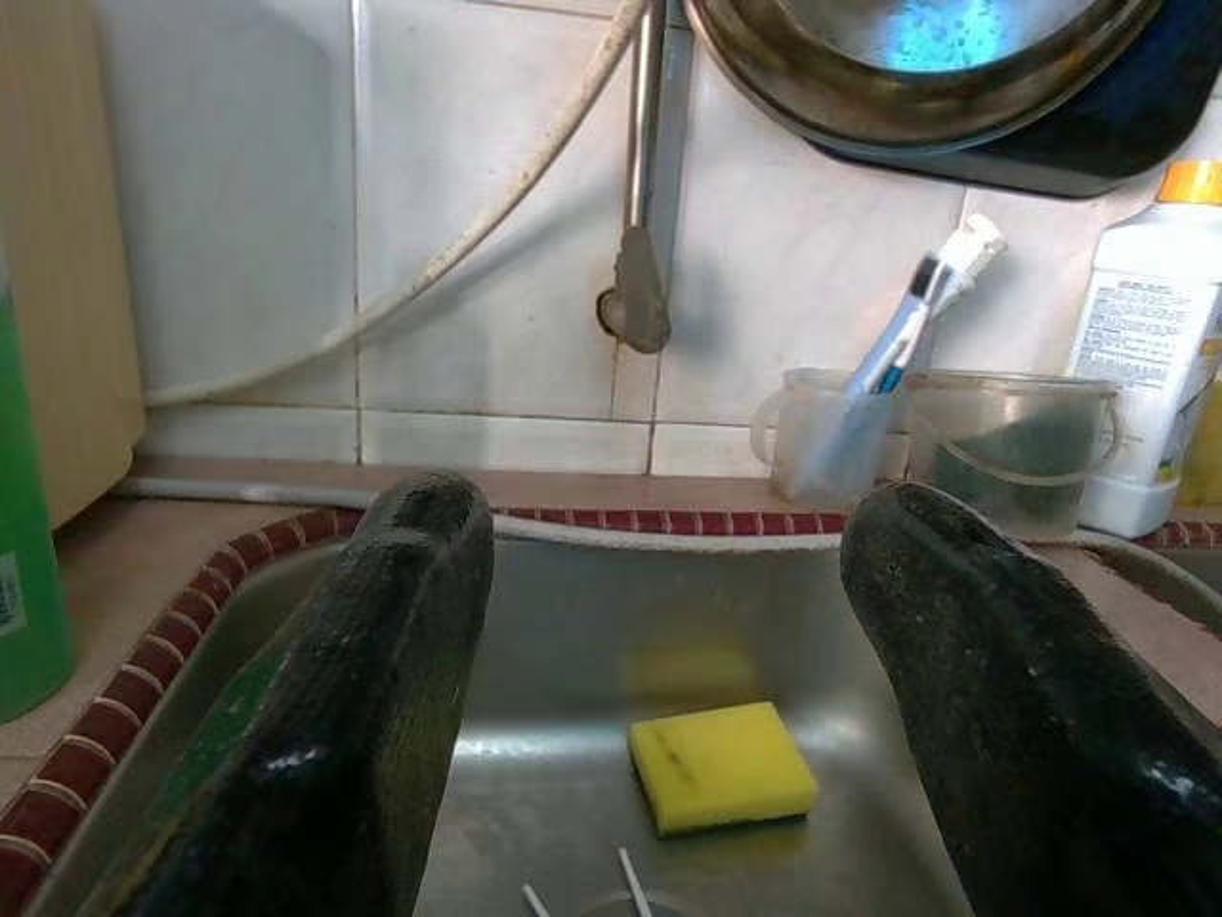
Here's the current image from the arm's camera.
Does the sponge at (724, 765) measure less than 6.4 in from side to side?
Yes
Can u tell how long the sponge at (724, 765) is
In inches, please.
~4.0 in
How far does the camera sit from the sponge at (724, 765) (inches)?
~17.9 in
